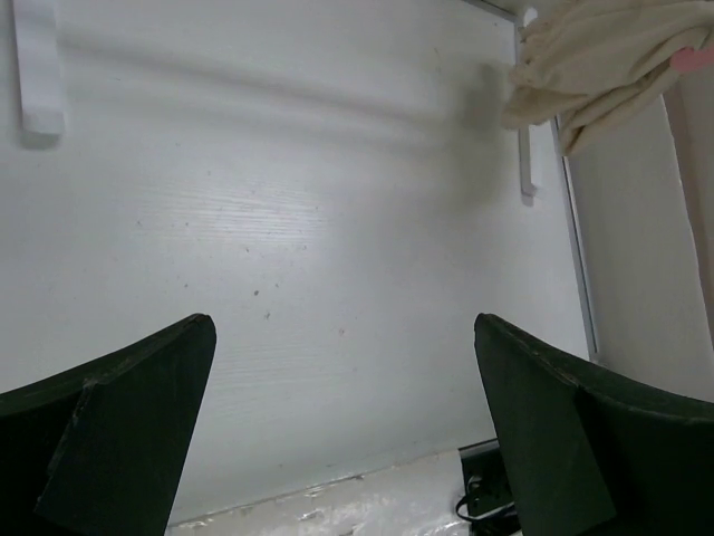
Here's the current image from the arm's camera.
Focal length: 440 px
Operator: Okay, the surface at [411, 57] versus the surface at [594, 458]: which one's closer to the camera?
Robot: the surface at [594, 458]
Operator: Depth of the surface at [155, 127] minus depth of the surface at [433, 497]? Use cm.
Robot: about -9.0 cm
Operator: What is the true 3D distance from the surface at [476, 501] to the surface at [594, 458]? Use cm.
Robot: about 55.8 cm
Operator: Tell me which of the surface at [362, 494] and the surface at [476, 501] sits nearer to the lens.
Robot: the surface at [362, 494]
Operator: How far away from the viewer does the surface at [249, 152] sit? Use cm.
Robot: about 48.5 cm
